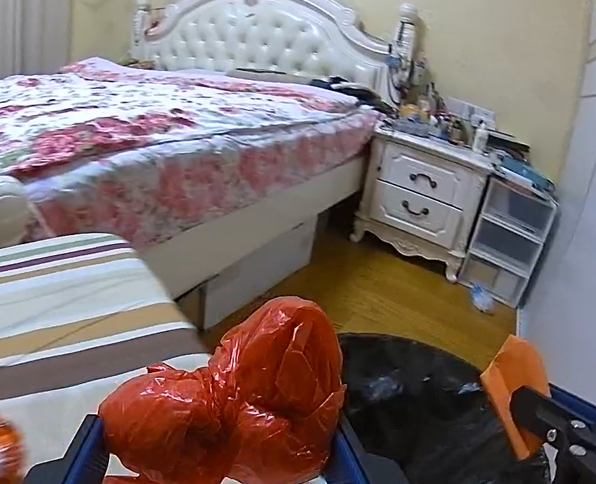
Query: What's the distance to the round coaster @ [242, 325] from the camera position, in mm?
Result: Round coaster not found.
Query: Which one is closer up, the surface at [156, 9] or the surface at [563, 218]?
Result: The surface at [563, 218].
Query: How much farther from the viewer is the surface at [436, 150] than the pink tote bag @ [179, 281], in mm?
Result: Not in this picture.
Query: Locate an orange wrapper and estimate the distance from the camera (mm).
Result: [510, 367], 186 mm
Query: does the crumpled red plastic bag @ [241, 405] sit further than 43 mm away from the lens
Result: Yes.
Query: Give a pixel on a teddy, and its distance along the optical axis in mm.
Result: Not in frame.
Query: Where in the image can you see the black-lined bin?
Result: [414, 405]
